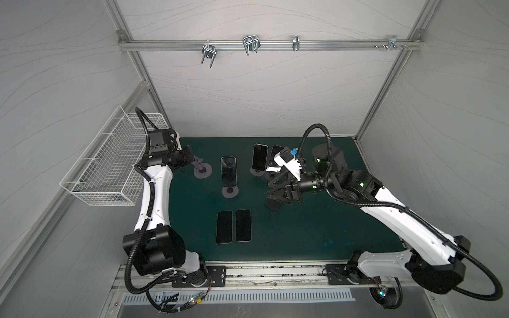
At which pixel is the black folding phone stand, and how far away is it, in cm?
(274, 205), 93.4 cm
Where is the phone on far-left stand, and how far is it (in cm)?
(228, 167), 93.5 cm
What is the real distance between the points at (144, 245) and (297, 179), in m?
0.41
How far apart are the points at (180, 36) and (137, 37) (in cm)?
18.4
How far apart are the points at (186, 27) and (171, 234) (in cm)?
80.5
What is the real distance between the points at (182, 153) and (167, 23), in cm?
54.4
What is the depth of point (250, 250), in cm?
83.3
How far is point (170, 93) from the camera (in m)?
1.02
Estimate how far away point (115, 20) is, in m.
0.75
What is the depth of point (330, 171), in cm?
46.6
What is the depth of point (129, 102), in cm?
82.4
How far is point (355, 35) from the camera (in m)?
0.82
